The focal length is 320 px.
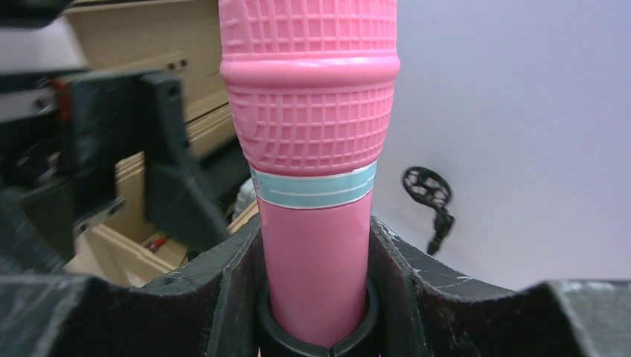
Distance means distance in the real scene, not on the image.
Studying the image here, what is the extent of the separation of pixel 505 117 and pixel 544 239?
21.0 centimetres

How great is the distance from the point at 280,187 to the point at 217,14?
0.677 meters

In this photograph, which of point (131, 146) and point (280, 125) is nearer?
point (280, 125)

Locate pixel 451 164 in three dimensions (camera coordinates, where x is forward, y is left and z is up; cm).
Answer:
(59.2, -23.8, 3.4)

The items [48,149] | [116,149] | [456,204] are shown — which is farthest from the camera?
[456,204]

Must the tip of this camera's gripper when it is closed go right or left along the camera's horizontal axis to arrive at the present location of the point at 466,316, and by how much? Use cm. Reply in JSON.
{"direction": "right", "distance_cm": 2.4}

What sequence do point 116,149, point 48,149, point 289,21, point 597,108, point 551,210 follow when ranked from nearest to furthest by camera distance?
point 289,21, point 48,149, point 116,149, point 597,108, point 551,210

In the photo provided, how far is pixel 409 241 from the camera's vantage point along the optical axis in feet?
2.388

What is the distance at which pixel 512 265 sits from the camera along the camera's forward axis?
1.887 ft

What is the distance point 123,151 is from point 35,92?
5.1 cm

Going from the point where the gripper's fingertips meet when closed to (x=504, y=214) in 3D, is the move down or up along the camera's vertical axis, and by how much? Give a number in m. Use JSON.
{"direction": "down", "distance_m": 0.028}

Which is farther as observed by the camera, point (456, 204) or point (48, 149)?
point (456, 204)

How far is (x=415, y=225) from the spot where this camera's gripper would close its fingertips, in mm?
593

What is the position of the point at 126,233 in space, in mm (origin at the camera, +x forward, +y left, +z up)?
(556, 339, -88)

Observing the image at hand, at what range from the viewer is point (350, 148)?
0.260 ft

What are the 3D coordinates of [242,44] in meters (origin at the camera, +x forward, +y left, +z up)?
(0.072, 0.018, 0.031)

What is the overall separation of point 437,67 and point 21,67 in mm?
548

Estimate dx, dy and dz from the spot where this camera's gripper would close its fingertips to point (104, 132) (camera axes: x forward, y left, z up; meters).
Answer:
(0.019, 0.112, 0.053)

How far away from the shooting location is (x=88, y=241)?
1.540ft

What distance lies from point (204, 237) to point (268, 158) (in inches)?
5.57

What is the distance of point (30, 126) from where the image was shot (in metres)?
0.147

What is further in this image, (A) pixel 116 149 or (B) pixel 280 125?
(A) pixel 116 149

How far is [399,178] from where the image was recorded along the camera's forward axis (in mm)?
689

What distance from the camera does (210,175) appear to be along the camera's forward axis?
2.250ft

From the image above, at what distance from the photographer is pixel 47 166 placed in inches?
6.24

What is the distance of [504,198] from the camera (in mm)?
545

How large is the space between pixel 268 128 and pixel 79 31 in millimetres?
524
